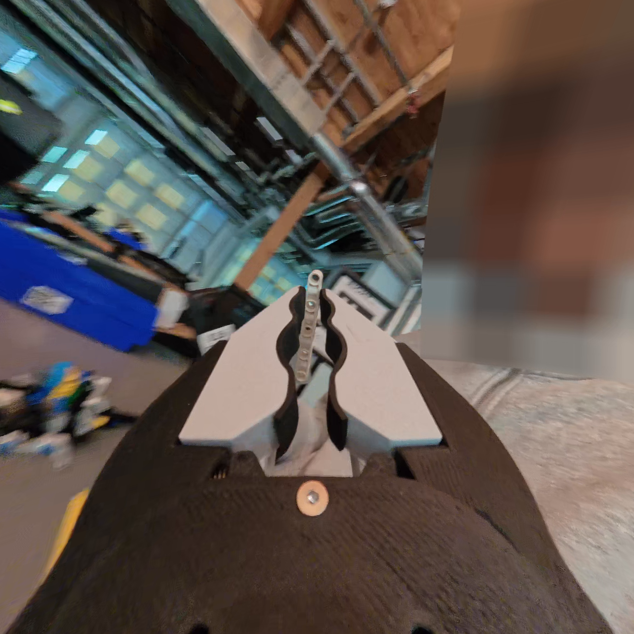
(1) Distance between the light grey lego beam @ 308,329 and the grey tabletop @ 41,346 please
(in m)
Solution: 0.41 metres.
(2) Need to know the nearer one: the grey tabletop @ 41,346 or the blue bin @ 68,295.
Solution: The grey tabletop.
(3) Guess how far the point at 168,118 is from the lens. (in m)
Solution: 4.29 metres.
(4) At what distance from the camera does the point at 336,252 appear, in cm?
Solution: 474 centimetres.
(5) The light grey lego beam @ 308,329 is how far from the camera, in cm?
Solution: 14 centimetres.
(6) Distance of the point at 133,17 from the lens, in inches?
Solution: 126 inches.
